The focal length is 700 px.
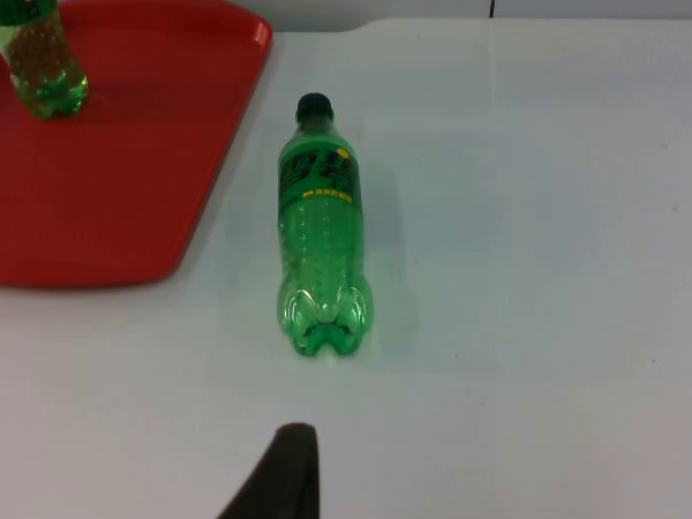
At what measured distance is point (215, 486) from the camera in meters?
0.404

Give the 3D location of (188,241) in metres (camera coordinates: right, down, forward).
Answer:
(-0.120, -0.014, 0.535)

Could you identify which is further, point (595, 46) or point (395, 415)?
point (595, 46)

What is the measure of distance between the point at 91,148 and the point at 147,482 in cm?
31.9

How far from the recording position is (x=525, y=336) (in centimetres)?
46.8

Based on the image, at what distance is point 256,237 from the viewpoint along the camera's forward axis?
537 millimetres

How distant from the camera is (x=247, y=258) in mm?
523

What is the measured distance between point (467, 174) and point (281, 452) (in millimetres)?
499

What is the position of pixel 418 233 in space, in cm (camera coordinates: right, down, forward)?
(5.5, -2.0, 53.5)

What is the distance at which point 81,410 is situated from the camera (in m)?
0.441

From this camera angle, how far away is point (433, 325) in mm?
476

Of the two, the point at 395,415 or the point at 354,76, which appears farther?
the point at 354,76

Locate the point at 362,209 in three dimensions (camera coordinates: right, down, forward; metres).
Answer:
(0.013, -0.040, 0.555)

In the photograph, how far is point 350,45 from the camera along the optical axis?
2.329 ft

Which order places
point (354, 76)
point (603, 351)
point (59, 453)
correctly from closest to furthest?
point (59, 453) → point (603, 351) → point (354, 76)

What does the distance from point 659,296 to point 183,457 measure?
33.3 centimetres

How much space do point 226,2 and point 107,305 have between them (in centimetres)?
36.5

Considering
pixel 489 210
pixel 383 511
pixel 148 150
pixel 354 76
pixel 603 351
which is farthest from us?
pixel 354 76

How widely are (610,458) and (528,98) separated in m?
0.352

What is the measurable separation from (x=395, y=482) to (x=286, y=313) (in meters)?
0.124

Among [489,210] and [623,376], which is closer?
[623,376]

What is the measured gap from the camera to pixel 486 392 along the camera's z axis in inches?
17.34

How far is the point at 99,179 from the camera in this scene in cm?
58.2
